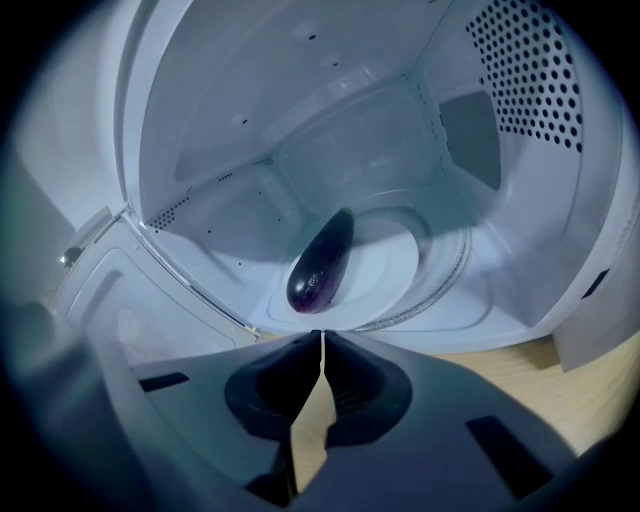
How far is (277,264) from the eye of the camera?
0.260 m

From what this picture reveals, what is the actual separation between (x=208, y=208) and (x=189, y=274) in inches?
3.56

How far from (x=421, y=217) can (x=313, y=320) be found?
18.0cm

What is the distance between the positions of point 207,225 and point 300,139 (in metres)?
0.213

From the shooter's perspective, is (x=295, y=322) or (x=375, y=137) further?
(x=375, y=137)

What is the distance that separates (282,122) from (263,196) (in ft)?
0.435

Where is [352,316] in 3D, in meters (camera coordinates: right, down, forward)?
(0.027, 0.056, 0.129)

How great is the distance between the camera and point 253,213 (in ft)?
0.799

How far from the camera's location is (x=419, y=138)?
17.3 centimetres

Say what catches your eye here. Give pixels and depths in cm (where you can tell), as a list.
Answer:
- round white turntable plate [394,264]: 14.5 cm
- open white microwave [330,149]: 23.4 cm
- dark purple eggplant [320,262]

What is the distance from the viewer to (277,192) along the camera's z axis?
0.292 m

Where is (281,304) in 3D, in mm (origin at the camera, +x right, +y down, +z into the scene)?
(-54, 66, 189)

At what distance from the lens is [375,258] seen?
165 mm

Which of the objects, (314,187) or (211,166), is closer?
(211,166)

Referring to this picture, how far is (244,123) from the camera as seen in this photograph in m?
0.131

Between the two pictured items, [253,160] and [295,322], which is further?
[253,160]

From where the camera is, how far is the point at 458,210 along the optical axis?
135 millimetres

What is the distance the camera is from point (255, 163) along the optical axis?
237 millimetres
